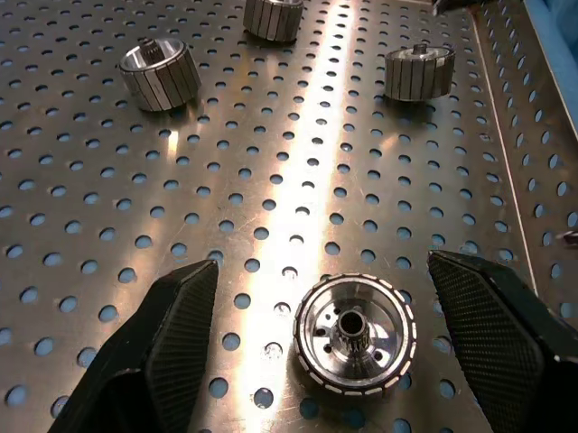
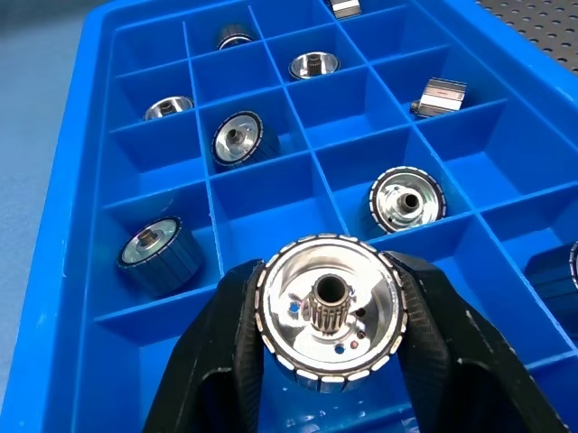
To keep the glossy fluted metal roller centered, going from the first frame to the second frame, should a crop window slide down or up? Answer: Down.
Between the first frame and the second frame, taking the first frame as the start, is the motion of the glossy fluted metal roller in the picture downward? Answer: Yes.
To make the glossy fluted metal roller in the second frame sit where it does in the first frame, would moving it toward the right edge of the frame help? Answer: No.
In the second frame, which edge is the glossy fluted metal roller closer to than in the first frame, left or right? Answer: Right.
